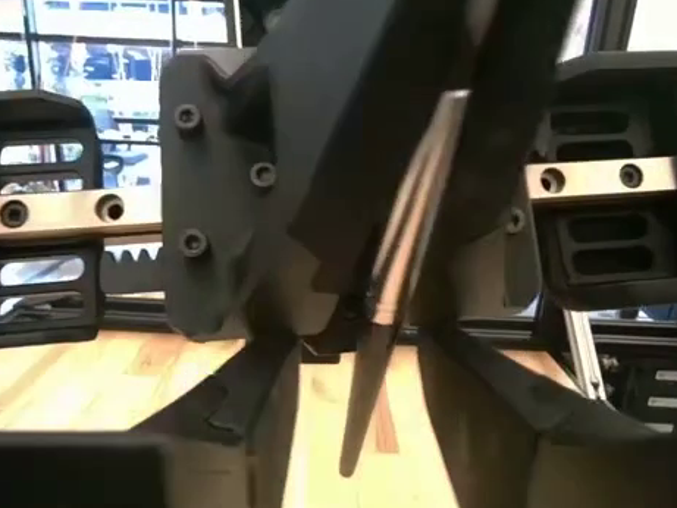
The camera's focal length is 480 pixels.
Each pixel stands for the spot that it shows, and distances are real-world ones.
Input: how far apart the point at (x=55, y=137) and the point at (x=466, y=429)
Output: 115 millimetres
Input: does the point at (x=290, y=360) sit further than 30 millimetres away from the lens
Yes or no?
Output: Yes
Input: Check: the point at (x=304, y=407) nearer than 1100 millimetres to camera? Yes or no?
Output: Yes
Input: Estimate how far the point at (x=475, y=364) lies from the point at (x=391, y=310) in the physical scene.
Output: 18 millimetres
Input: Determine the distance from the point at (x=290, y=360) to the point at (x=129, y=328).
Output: 623 millimetres
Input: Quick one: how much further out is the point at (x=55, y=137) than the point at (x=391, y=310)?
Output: 27 millimetres
